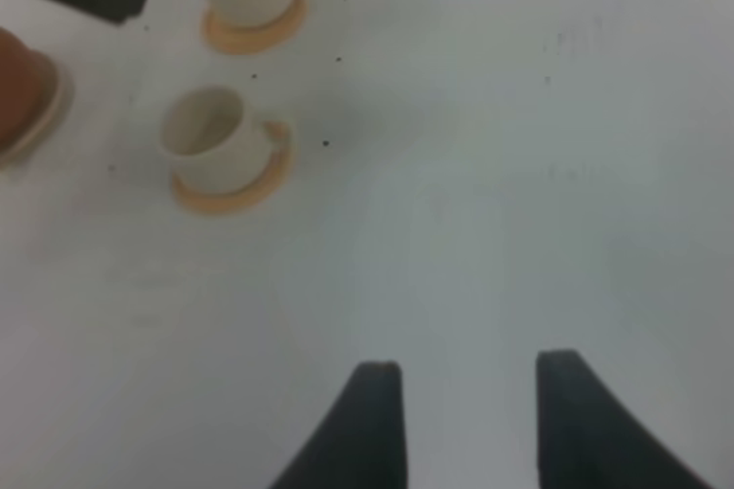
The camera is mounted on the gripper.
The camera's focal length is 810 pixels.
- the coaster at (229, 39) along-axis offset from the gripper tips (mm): 411
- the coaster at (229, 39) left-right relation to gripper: left
